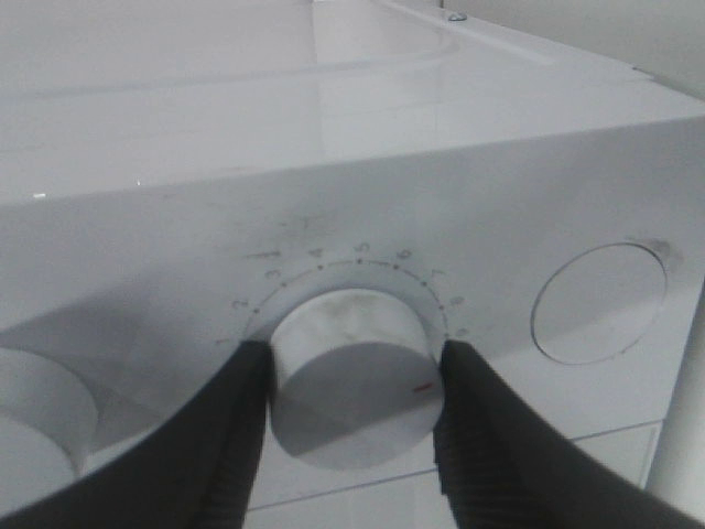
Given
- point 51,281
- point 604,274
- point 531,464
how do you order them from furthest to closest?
point 604,274
point 51,281
point 531,464

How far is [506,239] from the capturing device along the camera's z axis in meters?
0.12

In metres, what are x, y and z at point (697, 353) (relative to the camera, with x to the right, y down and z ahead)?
(0.101, 0.032, 0.163)

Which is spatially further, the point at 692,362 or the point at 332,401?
the point at 692,362

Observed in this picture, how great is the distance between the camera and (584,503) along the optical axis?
0.07 meters

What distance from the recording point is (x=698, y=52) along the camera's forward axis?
149 millimetres

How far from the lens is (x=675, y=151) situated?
0.387 feet

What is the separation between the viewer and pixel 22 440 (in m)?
0.10

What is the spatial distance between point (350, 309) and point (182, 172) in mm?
41

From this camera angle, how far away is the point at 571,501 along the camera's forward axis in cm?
6.9

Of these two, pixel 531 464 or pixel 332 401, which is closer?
pixel 531 464

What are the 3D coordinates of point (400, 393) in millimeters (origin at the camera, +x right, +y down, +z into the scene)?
(9, 29, 108)

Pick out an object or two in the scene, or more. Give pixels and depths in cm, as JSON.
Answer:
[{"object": "round button", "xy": [600, 303], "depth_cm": 13.3}]

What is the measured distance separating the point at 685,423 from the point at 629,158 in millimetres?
102

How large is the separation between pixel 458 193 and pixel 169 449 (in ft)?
0.23

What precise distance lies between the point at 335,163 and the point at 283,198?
0.01 metres

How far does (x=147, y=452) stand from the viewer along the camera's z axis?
73 mm

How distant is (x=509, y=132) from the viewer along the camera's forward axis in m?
0.11
